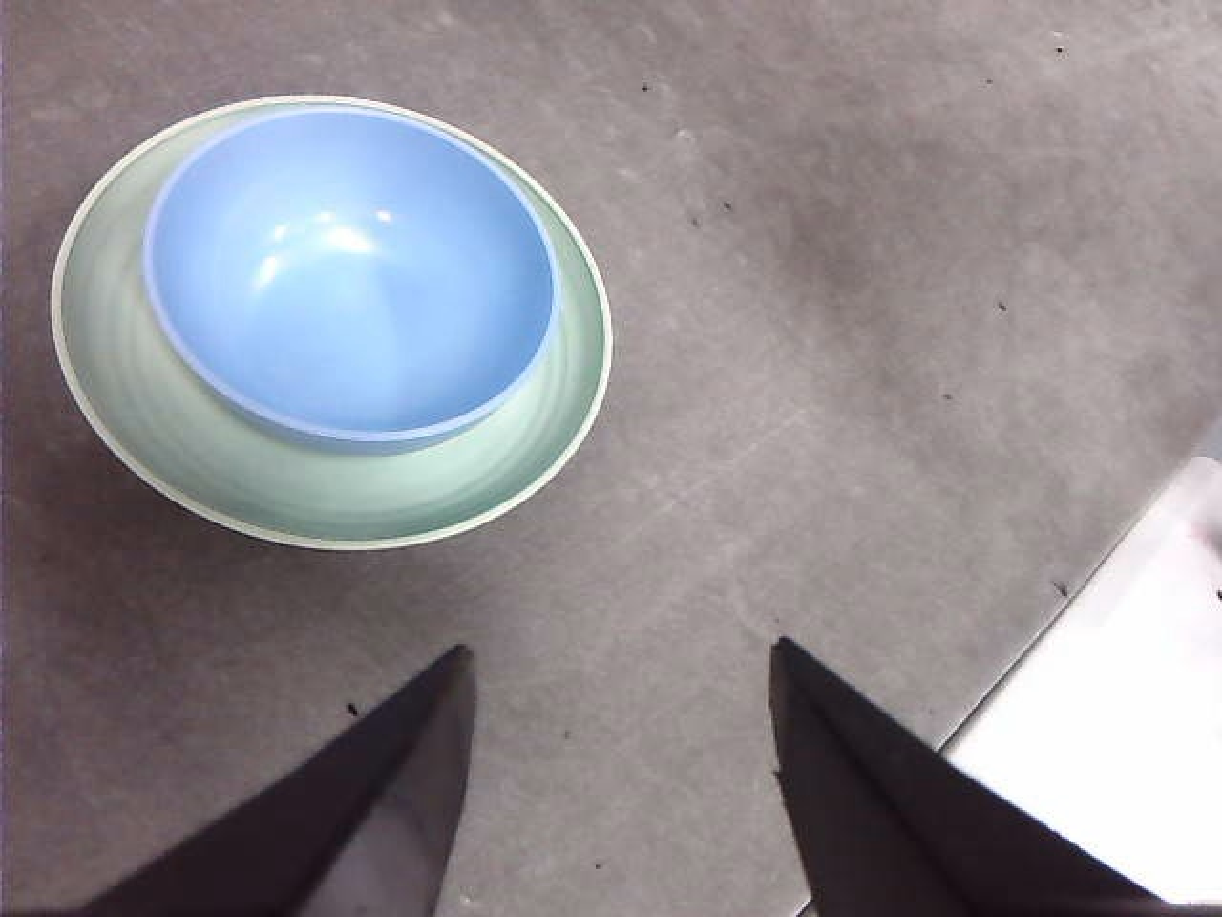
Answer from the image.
Q: I'm about to grab the plate. How wide is it? Answer in a sentence.
A: It measures about 19.9 cm.
Q: Estimate the real-world distance between the plate at column 306, row 486 and the bowl at column 350, row 270. Tell me briefly.
A: Around 9.8 cm.
Q: Find the depth of the bowl. Answer in a sentence.
A: The depth is 35.4 cm.
